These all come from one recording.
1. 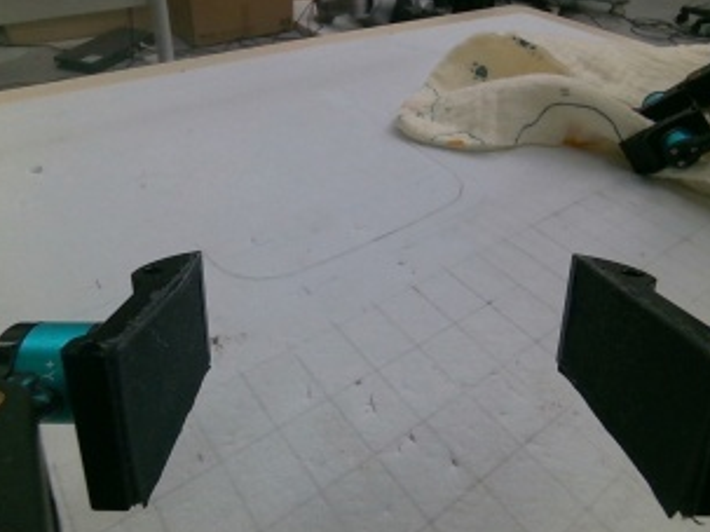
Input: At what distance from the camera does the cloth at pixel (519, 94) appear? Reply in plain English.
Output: The cloth at pixel (519, 94) has a depth from the camera of 306 mm.
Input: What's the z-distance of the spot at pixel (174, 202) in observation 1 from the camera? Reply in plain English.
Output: The scene depth at the spot at pixel (174, 202) in observation 1 is 243 mm.
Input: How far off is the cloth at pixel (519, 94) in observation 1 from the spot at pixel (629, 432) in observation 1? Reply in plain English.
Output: The straight-line distance between the spot at pixel (629, 432) in observation 1 and the cloth at pixel (519, 94) in observation 1 is 263 mm.
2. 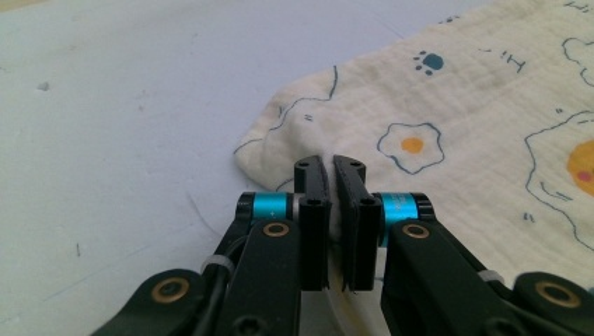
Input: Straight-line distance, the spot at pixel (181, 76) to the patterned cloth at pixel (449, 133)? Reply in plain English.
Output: The spot at pixel (181, 76) and the patterned cloth at pixel (449, 133) sit about 136 mm from each other.
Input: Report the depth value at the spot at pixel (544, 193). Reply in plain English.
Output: Relative to the camera, the spot at pixel (544, 193) sits at a depth of 106 mm.
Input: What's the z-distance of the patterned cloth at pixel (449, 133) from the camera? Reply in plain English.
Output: The patterned cloth at pixel (449, 133) sits 130 mm from the camera.
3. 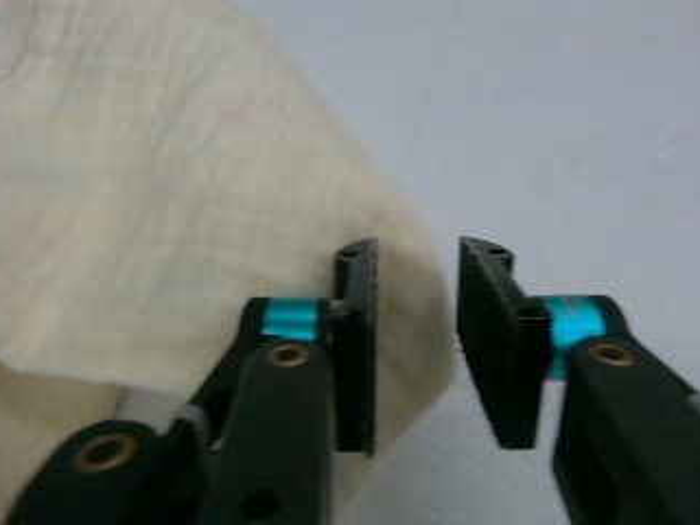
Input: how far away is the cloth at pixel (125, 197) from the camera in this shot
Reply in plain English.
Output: In camera coordinates, the cloth at pixel (125, 197) has a depth of 139 mm.
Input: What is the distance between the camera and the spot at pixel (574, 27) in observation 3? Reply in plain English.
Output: The spot at pixel (574, 27) in observation 3 sits 219 mm from the camera.
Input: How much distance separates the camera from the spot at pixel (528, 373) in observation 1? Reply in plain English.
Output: The camera is separated from the spot at pixel (528, 373) in observation 1 by 182 mm.
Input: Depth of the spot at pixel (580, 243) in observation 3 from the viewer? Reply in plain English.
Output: The spot at pixel (580, 243) in observation 3 sits 161 mm from the camera.
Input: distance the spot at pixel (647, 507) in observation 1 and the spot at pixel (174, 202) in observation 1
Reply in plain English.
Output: The direct distance between the spot at pixel (647, 507) in observation 1 and the spot at pixel (174, 202) in observation 1 works out to 219 mm.
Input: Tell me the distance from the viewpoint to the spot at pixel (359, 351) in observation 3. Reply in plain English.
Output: The distance between the camera and the spot at pixel (359, 351) in observation 3 comes out to 74 mm.
